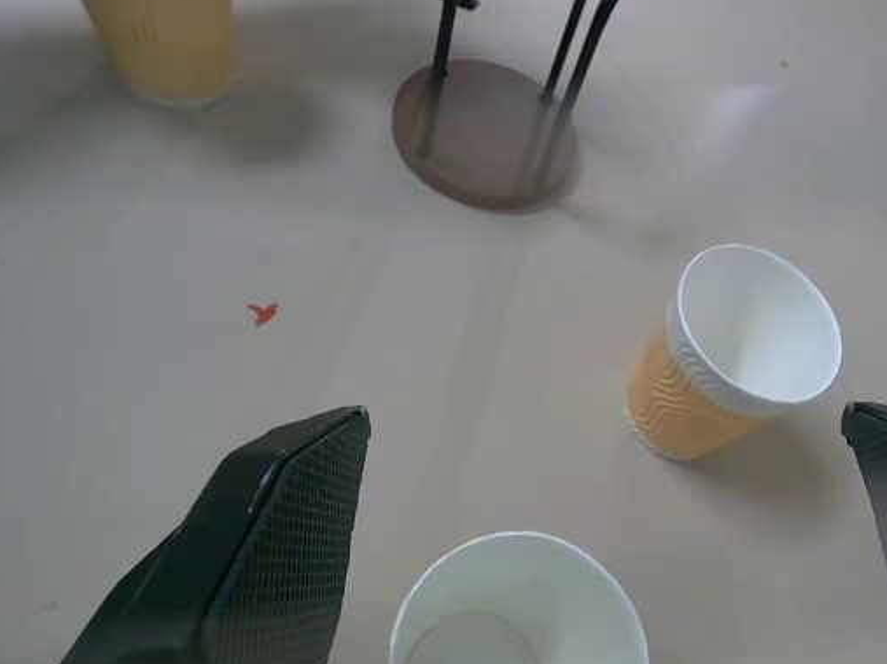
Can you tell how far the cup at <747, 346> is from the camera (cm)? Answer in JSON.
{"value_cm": 30.9}
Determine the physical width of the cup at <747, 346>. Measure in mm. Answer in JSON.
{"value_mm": 94}
